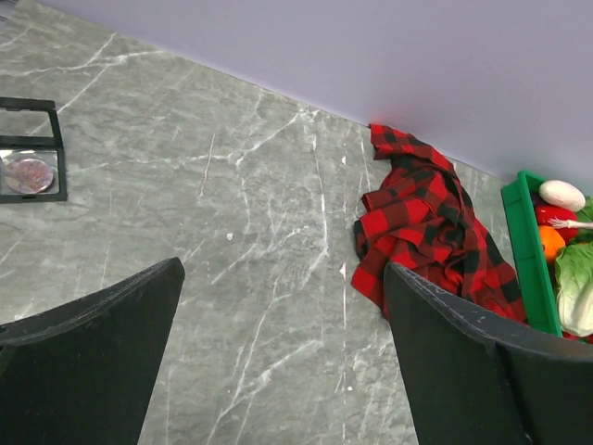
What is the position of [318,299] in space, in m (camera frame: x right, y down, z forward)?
(0.032, 0.105, 0.507)

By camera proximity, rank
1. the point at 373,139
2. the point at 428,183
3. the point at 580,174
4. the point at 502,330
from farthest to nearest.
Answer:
1. the point at 580,174
2. the point at 373,139
3. the point at 428,183
4. the point at 502,330

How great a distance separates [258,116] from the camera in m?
0.576

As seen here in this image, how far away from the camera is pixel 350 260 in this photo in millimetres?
554

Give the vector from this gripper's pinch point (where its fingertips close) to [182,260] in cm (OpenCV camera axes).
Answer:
(-13.2, 2.5, 29.6)

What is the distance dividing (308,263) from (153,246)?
209mm

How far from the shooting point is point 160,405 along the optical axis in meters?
0.381

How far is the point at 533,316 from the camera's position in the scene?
0.665 metres

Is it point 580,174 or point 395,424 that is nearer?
point 395,424

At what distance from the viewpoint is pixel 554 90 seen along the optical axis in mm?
572

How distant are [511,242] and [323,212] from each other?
443mm

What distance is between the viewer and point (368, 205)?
1.927ft

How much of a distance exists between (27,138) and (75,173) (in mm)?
59

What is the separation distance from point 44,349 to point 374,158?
63.2cm

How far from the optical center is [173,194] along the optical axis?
47.0 centimetres

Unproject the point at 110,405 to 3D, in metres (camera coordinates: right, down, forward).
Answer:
(-0.049, 0.048, 0.094)

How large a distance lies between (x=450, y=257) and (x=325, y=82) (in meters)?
0.353

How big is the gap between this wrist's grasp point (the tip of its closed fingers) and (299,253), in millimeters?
372

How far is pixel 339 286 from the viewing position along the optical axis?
1.737 feet

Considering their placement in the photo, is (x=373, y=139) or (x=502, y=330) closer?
(x=502, y=330)

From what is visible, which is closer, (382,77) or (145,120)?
(145,120)

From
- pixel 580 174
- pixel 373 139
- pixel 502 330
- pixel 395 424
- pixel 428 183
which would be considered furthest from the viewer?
pixel 580 174

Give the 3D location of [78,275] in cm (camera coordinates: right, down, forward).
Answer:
(-23.6, 5.5, 39.0)

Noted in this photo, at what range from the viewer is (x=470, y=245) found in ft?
1.965

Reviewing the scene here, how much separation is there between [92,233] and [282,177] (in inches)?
10.55

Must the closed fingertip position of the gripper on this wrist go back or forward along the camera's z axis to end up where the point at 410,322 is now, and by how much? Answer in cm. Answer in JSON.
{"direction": "back", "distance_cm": 3.7}

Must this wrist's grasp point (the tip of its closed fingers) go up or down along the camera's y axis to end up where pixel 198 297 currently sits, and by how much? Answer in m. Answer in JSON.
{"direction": "down", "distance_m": 0.070}
